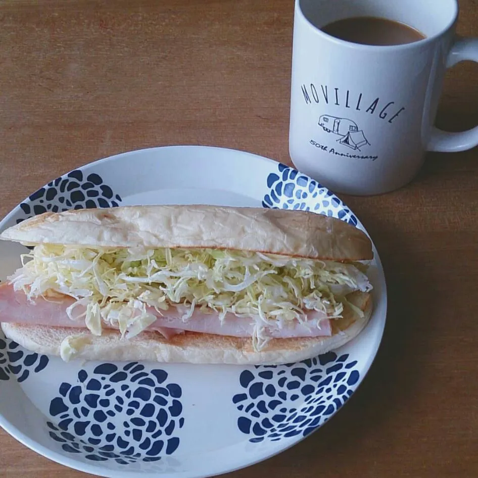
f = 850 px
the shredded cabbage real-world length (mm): 177
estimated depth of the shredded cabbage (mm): 418
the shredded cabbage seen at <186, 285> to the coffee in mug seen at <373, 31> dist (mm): 163
